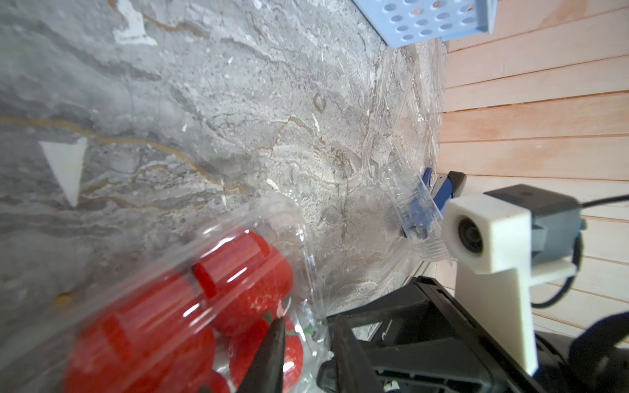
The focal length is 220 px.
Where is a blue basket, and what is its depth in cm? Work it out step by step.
Pixel: (407, 22)
Opposite edges: (371, 23), (493, 23)
Size in pixels = 493 - 371 = 122 px
True size ~ 9.1 cm
Distance = focal length * true size / size in pixels = 220 * 9.1 / 122 = 16.4 cm
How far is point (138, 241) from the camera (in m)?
0.082
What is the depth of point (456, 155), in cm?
52.1
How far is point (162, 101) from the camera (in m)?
0.083
